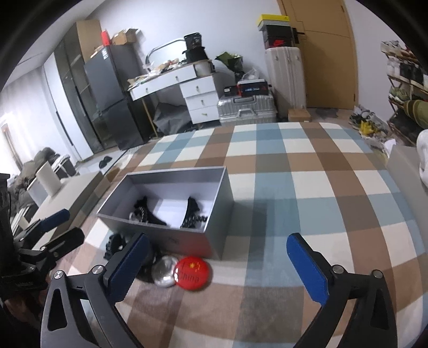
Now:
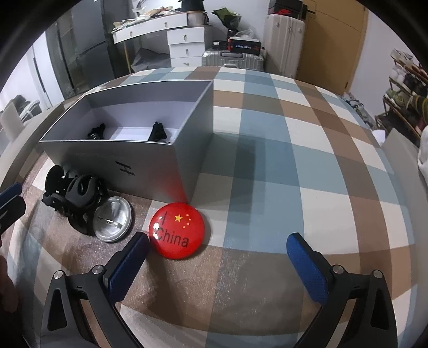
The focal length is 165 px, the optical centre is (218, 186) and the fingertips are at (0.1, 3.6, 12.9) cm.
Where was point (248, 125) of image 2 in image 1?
[261, 188]
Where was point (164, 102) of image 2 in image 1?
[193, 183]
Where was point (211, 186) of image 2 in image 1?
[235, 245]
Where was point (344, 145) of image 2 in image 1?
[346, 183]
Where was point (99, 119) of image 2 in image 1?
[141, 192]
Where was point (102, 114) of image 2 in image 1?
[143, 189]
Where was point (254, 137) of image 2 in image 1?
[266, 199]
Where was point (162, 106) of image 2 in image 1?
[192, 185]
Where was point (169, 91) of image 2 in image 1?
[195, 176]
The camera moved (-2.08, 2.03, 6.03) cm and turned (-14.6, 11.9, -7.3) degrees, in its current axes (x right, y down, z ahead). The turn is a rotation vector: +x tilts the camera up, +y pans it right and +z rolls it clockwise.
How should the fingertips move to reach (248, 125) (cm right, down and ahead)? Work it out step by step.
Same point in image 1: (261, 188)
Lens distortion: too large to triangulate
Depth by eye ~ 19.3 cm
Right of the camera ~ 3.7 cm
Down from the camera ~ -7.5 cm
Offset = (right, down, depth) - fingertips = (3.7, -7.5, 19.3) - (0.1, 3.6, 12.9) = (3.6, -11.1, 6.4) cm
Would the fingertips close on that exact spot? no
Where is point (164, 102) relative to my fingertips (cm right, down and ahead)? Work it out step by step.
Same point in image 1: (193, 183)
Lens distortion: too large to triangulate
Depth by eye ~ 15.6 cm
Right of the camera ~ -5.9 cm
Down from the camera ~ -9.1 cm
Offset = (right, down, depth) - fingertips = (-5.9, -9.1, 15.6) - (0.1, 3.6, 12.9) = (-6.0, -12.7, 2.7) cm
Would the fingertips close on that exact spot? no
